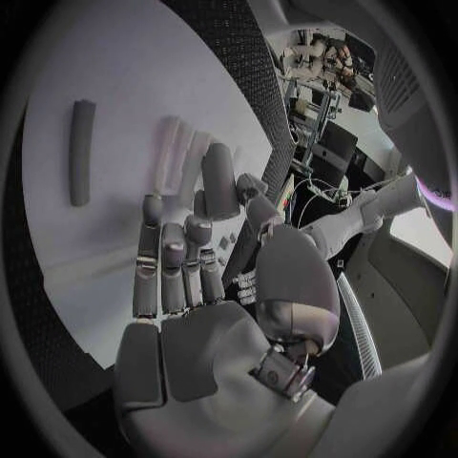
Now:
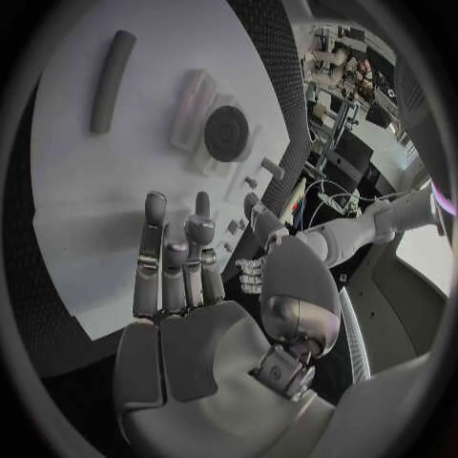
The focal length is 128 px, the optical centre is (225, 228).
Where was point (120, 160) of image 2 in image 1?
[113, 217]
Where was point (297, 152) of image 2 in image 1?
[280, 156]
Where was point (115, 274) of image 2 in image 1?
[121, 308]
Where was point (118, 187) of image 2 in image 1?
[115, 239]
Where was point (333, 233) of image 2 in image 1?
[321, 231]
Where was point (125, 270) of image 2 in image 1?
[129, 303]
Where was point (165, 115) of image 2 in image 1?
[147, 168]
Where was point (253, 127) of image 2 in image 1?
[233, 151]
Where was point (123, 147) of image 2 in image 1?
[114, 205]
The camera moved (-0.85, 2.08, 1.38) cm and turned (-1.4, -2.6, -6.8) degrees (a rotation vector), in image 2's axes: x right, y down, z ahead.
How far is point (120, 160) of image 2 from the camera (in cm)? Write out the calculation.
In image 1: (113, 217)
Lens distortion: too large to triangulate
Depth by eye ≈ 7.2 cm
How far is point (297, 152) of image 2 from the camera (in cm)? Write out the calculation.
In image 1: (280, 156)
Lens distortion: too large to triangulate
Depth by eye ≈ 35.3 cm
